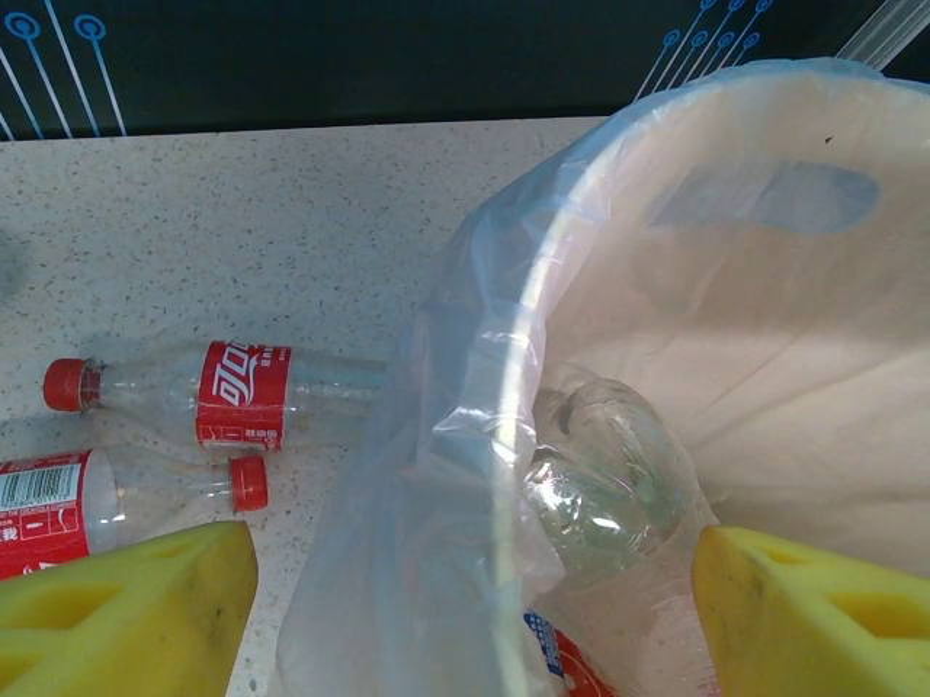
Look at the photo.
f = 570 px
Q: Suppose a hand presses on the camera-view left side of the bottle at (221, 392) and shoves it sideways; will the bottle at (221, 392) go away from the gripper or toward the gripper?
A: toward the gripper
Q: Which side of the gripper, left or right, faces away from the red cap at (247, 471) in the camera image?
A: right
